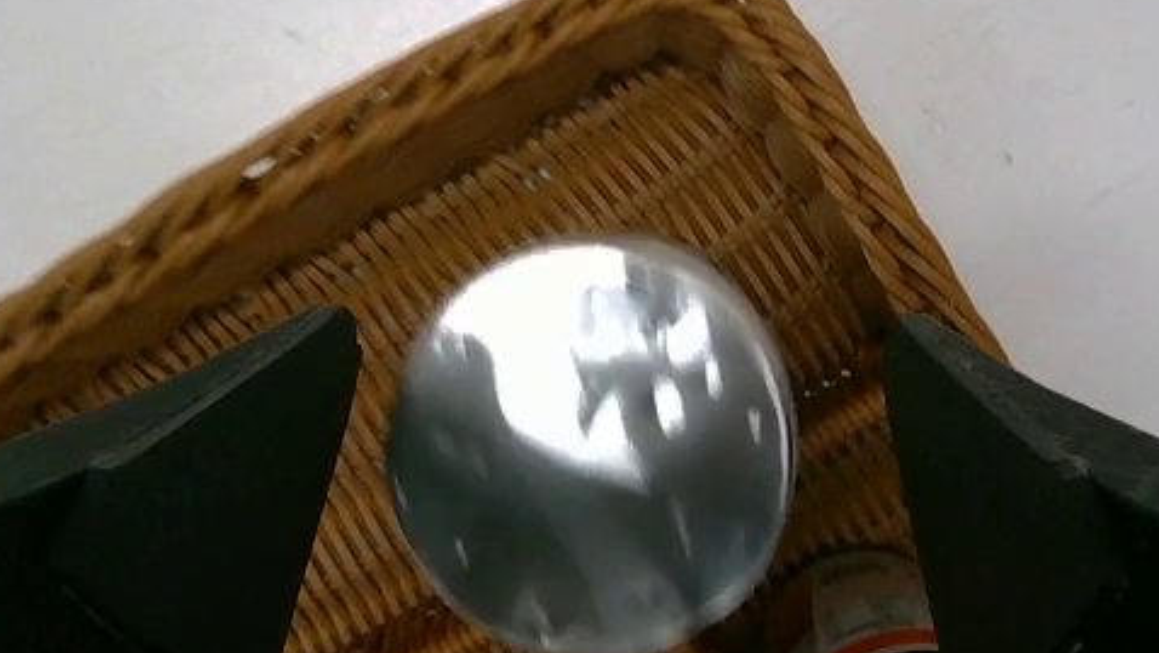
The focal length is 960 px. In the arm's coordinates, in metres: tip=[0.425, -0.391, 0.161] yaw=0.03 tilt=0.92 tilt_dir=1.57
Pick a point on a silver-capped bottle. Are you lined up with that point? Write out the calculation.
Silver-capped bottle: at (597, 447)
Spot straight below the gripper: (614, 332)
Offset right in the picture ≈ -0.001 m
Offset up in the picture ≈ -0.015 m
Picture right, in the arm's axes = (cos(yaw), sin(yaw)) = (cos(0.03), sin(0.03)) = (1.000, 0.030)
Picture up, in the arm's axes = (-sin(yaw), cos(yaw)) = (-0.030, 1.000)
Move = offset right · picture right + offset up · picture up = -0.001 · (1.000, 0.030) + (-0.015) · (-0.030, 1.000) = (-0.001, -0.015) m
New position = tip + move = (0.425, -0.391) + (-0.001, -0.015) = (0.424, -0.406) m
Length of the move = √((-0.001)² + (-0.015)²) = 0.015 m
Lined up (within 0.02 m)? 0.015 < 0.02, so yes
